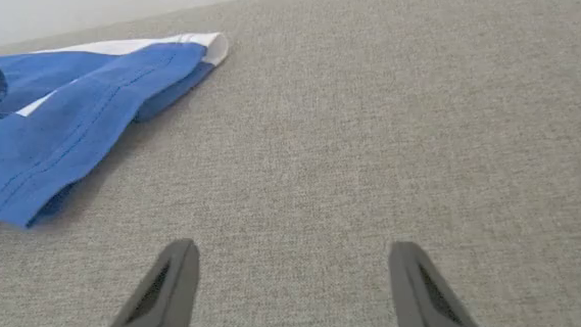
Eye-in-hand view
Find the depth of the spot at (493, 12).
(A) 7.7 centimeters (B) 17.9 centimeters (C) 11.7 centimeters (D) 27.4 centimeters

D

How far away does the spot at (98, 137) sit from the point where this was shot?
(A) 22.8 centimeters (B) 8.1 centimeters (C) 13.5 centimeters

A

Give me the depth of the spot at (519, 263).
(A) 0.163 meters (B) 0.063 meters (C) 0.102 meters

A

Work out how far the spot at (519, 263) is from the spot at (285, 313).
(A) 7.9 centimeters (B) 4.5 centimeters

A

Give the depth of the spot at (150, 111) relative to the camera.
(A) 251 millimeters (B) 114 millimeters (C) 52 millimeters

A

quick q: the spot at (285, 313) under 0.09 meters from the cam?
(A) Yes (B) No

B

